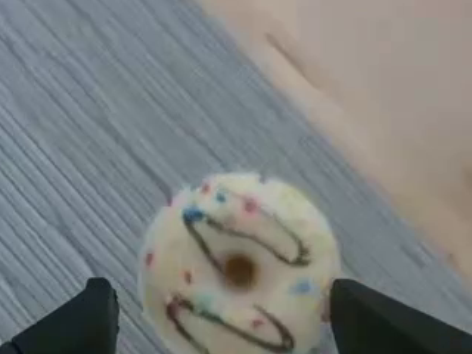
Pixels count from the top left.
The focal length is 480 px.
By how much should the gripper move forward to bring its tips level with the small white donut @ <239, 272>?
0.2 inches
